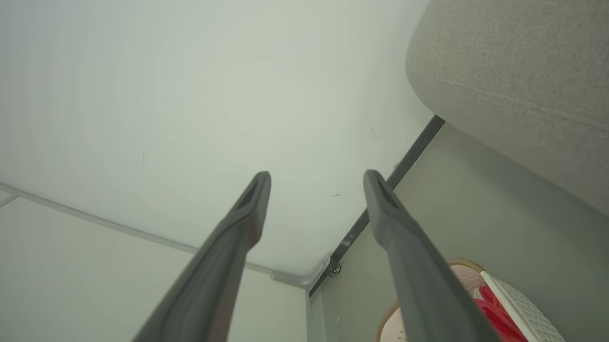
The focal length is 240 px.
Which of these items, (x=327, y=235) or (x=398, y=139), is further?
(x=327, y=235)

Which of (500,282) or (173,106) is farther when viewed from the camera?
(173,106)

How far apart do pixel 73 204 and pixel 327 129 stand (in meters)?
1.038

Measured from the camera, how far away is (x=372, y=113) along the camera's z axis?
0.764 metres

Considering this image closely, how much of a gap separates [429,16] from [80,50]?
891mm

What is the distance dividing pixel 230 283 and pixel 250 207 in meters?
0.028

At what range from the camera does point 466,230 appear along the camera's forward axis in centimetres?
57.5

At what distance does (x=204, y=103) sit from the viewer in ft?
2.388

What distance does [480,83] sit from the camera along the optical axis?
0.252 m

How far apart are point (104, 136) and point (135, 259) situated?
472mm

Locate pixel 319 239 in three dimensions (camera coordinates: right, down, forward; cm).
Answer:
(6.6, 30.4, 102.0)

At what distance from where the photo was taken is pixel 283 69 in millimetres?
688

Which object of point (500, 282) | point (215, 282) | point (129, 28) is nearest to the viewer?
point (215, 282)

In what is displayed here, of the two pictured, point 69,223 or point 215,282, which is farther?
point 69,223

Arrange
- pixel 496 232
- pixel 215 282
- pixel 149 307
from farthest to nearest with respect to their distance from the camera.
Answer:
pixel 149 307
pixel 496 232
pixel 215 282

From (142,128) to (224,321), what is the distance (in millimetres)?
883

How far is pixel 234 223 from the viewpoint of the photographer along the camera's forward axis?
81 millimetres

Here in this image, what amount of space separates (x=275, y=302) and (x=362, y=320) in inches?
14.51

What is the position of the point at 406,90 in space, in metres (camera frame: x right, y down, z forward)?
(0.318, -0.245, 0.728)

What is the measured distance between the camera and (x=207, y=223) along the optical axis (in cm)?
95.8

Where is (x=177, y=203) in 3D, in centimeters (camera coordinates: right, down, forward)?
(-49.3, 13.0, 90.9)

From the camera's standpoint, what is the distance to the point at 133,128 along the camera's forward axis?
0.761 meters

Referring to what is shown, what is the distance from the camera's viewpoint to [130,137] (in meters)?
0.777
